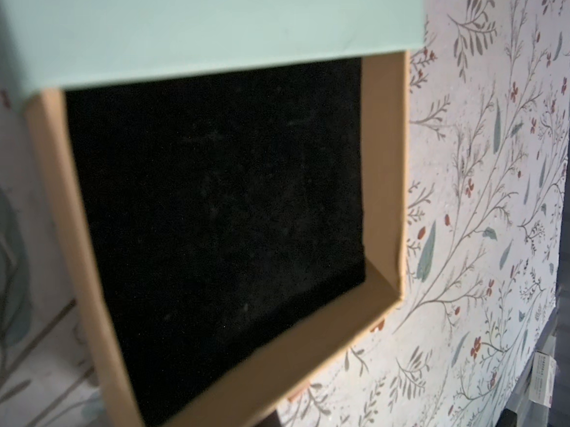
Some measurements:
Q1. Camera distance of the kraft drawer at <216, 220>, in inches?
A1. 3.1

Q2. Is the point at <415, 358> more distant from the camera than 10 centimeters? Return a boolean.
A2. True

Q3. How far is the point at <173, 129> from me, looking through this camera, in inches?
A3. 2.7

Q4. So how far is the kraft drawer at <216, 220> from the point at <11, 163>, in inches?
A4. 1.7

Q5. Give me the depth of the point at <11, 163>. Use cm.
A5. 5.9

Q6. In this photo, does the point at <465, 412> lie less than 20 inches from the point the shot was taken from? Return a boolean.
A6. True

